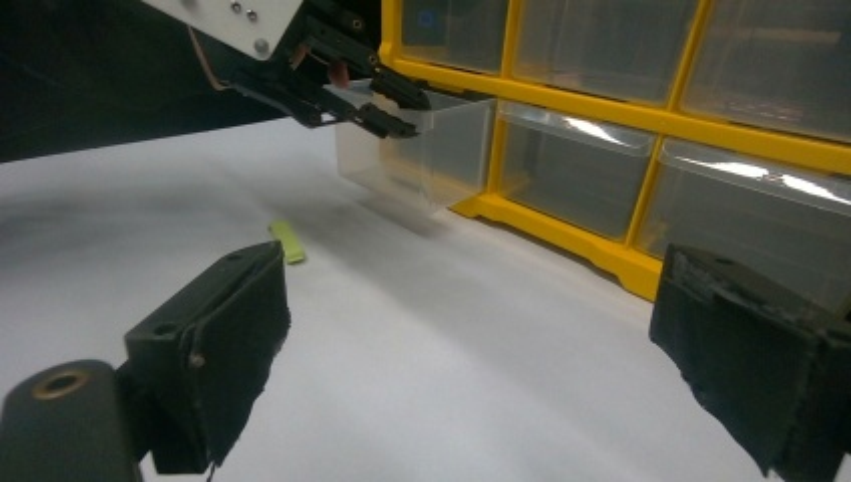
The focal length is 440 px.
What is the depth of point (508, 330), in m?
0.264
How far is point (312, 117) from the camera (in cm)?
27.2
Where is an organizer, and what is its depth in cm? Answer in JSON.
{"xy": [424, 169], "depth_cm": 30.9}
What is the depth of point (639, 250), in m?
0.298
